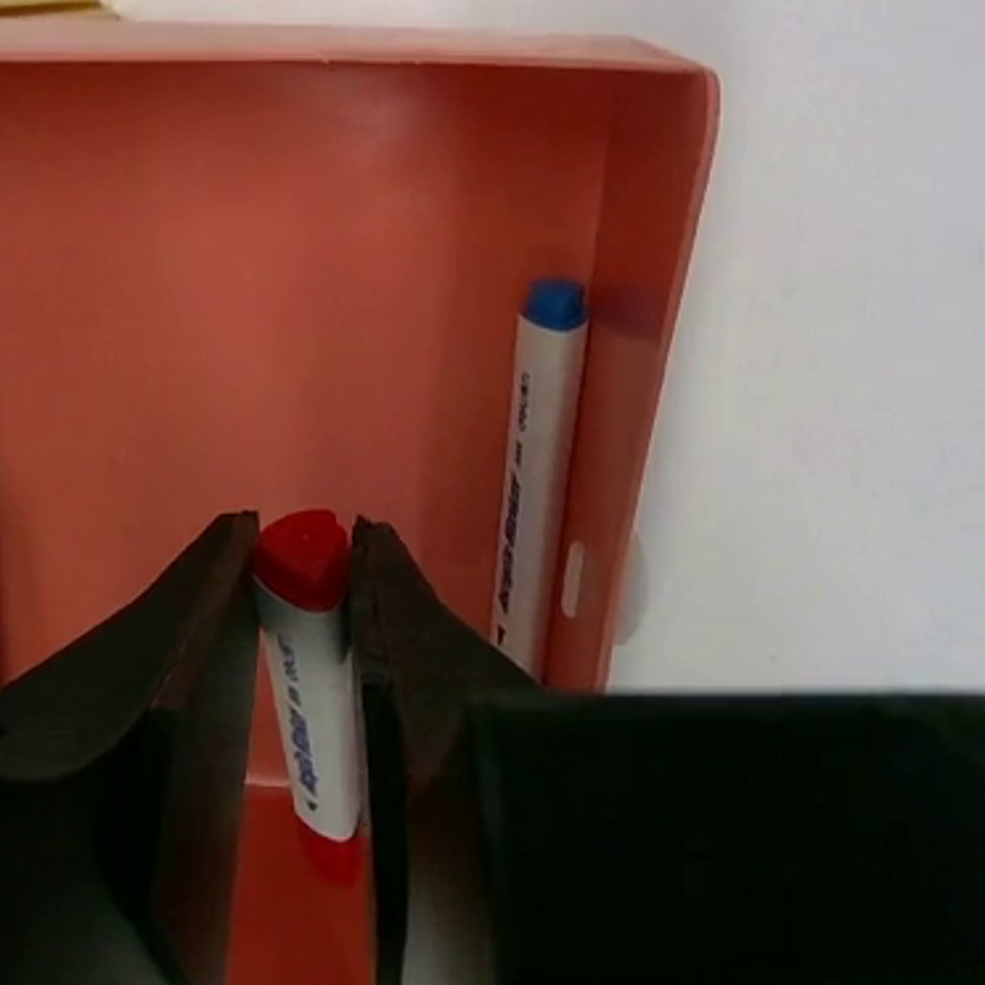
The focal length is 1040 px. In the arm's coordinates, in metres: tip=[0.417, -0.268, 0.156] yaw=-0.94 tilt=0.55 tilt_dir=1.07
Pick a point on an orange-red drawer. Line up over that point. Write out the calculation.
Orange-red drawer: at (99, 308)
Going straight down, the gripper lands at: (394, 386)
Offset right in the picture: about -0.059 m
Offset up in the picture: about 0.014 m
Picture right, in the arm's axes = (cos(yaw), sin(yaw)) = (cos(-0.94), sin(-0.94)) = (0.590, -0.808)
Picture up, in the arm's axes = (-sin(yaw), cos(yaw)) = (0.808, 0.590)
Move = offset right * picture right + offset up * picture up = -0.059 * (0.590, -0.808) + 0.014 * (0.808, 0.590) = (-0.023, 0.056) m
Goal = tip + move = (0.417, -0.268) + (-0.023, 0.056) = (0.394, -0.212) m
Length of the move = sqrt((-0.023)^2 + 0.056^2) = 0.061 m
Already lined up (within 0.02 m)? 0.061 >= 0.02, so no
